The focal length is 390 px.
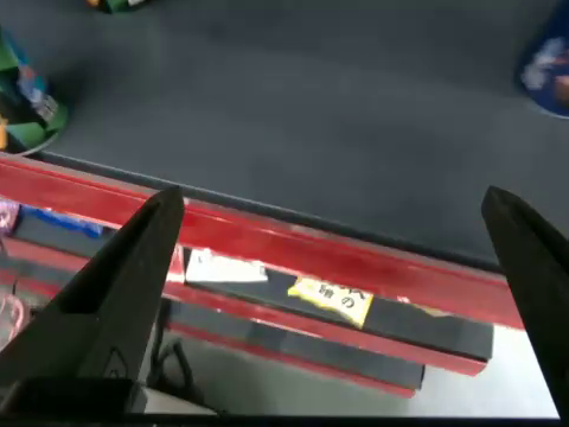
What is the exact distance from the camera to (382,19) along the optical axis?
0.33 meters

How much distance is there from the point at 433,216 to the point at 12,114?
278 mm

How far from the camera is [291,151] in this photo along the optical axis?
0.28m

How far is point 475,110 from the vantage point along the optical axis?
0.29 meters

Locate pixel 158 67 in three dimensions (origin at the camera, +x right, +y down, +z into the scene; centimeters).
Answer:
(-10.1, -11.9, 32.3)

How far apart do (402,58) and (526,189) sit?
141 millimetres

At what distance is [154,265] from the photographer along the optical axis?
104 millimetres

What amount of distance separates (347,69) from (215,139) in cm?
12.1

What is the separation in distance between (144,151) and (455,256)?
22.6 centimetres

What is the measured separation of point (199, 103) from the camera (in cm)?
30.5

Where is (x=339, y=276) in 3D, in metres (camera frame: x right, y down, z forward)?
(0.039, 0.044, 0.270)

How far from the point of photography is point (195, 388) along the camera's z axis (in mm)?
1027

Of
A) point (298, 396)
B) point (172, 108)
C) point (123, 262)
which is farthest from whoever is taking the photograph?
point (298, 396)

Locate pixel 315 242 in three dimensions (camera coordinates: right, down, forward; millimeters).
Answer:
(22, 19, 257)

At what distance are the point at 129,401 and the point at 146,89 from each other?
0.29m

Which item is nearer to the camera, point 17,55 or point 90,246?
point 17,55

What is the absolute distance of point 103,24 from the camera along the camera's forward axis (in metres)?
0.35

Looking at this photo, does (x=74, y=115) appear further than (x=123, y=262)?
Yes

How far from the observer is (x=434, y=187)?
0.26m

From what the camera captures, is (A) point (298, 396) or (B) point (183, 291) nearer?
(B) point (183, 291)

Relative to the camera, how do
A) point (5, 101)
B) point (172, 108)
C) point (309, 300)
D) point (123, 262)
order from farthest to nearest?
point (309, 300) > point (172, 108) > point (5, 101) > point (123, 262)

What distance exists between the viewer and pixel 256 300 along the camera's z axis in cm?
65.6

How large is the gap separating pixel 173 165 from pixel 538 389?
1.22 meters
